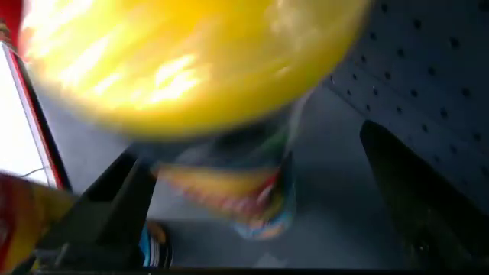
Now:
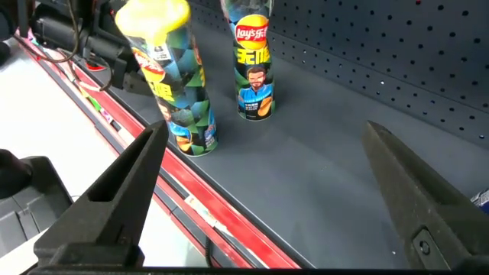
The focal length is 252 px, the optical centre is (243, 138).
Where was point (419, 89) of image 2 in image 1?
out of view
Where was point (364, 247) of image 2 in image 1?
out of view
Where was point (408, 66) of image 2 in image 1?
out of view
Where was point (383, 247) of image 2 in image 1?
out of view
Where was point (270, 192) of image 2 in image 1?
out of view
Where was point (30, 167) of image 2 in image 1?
out of view
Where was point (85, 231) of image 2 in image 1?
on the gripper
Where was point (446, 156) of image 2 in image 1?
out of view
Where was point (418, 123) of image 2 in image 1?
out of view
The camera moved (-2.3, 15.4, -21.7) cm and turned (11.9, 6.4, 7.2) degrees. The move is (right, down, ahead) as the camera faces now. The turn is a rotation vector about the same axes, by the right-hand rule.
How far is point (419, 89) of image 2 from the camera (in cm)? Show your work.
In image 1: out of view, so can't triangulate
Depth by eye ≈ 35.8 cm
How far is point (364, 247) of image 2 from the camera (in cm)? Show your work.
In image 1: out of view, so can't triangulate
Depth by eye ≈ 27.7 cm
